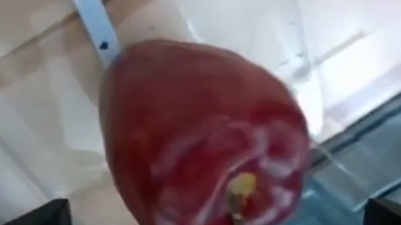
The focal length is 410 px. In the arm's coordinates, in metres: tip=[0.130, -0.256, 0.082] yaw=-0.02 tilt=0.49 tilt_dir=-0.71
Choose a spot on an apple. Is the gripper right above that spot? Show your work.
Apple: pixel (204, 146)
Spot straight below the gripper: (214, 210)
Error right in the image ≈ -0.001 m
Error up in the image ≈ 0.019 m
Image right, in the arm's axes = (cos(yaw), sin(yaw)) = (cos(-0.02), sin(-0.02)) = (1.000, -0.020)
Image up, in the arm's axes = (-sin(yaw), cos(yaw)) = (0.020, 1.000)
Move = error right · image right + error up · image up = -0.001 · (1.000, -0.020) + 0.019 · (0.020, 1.000) = (-0.001, 0.019) m
Goal = tip + move = (0.130, -0.256) + (-0.001, 0.019) = (0.129, -0.237) m
Distance to move = √((-0.001)² + 0.019²) = 0.019 m
Lined up (within 0.02 m)? 0.019 < 0.02, so yes
